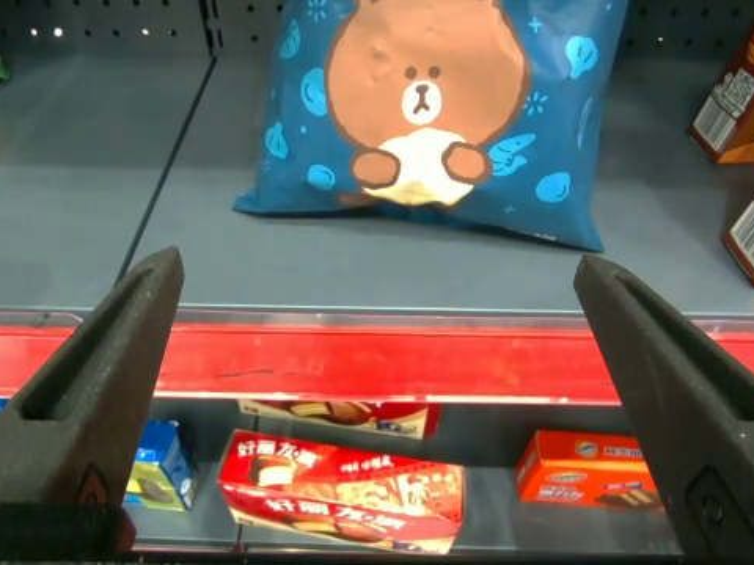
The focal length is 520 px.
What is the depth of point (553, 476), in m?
0.597
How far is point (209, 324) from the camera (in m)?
0.272
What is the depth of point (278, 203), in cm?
29.2
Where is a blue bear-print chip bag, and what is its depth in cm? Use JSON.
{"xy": [435, 109], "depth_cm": 23.5}
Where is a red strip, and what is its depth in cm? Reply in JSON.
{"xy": [365, 360], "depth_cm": 27.2}
